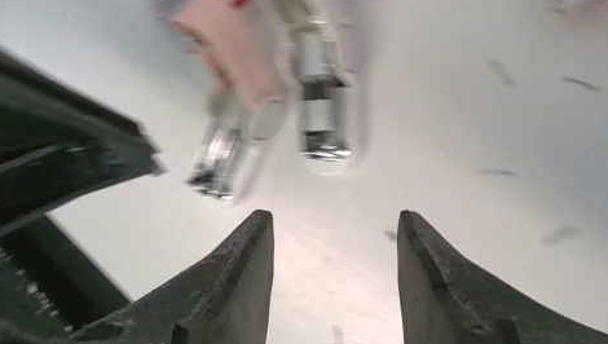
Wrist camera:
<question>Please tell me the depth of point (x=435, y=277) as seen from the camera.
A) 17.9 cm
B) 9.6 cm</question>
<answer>B) 9.6 cm</answer>
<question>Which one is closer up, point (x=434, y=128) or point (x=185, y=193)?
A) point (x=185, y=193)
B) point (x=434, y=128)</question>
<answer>B) point (x=434, y=128)</answer>
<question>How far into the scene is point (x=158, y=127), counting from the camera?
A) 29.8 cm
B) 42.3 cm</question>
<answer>A) 29.8 cm</answer>
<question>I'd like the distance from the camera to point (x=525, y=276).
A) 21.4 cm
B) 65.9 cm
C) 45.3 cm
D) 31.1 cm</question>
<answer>A) 21.4 cm</answer>
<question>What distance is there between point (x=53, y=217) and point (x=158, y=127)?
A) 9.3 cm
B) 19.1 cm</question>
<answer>A) 9.3 cm</answer>
